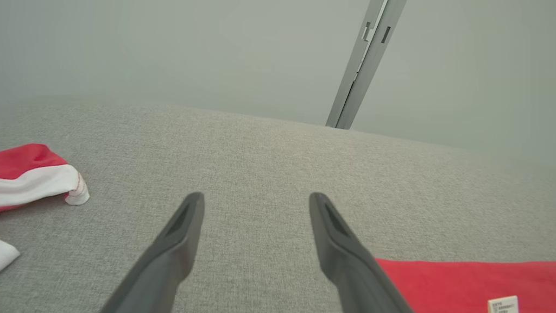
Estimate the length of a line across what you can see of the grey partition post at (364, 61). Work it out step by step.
Physical size ≈ 7.3 cm
Endpoints: (350, 56), (377, 67)
Size in pixels = √((377 - 350)² + (67 - 56)²) = 29 px
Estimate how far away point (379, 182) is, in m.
0.299
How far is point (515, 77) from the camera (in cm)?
64.3
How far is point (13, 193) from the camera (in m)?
0.191
